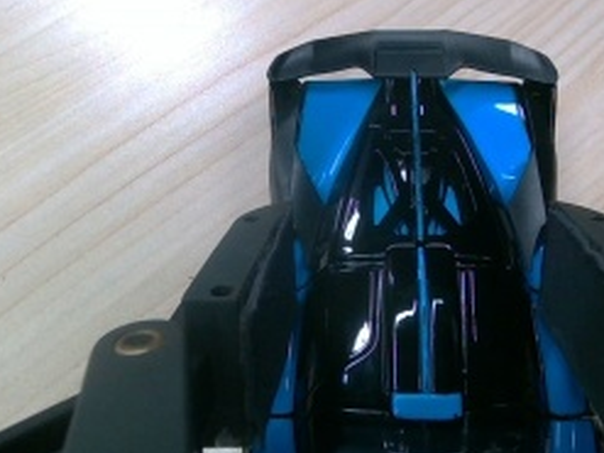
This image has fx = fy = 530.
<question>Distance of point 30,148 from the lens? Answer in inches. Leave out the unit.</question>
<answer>6.5</answer>
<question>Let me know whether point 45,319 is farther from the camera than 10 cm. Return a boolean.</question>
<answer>True</answer>
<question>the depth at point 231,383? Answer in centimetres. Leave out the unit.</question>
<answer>7.2</answer>
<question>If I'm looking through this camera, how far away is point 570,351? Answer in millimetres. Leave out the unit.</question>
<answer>79</answer>
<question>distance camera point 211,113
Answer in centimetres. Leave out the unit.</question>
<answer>16.5</answer>
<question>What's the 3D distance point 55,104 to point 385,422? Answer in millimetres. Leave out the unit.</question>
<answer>143</answer>
